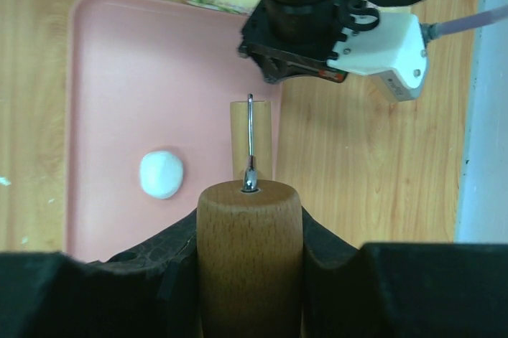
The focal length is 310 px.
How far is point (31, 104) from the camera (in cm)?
30.2
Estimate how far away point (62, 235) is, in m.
0.32
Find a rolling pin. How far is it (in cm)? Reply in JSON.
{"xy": [249, 208], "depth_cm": 7.8}
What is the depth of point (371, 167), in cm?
42.3
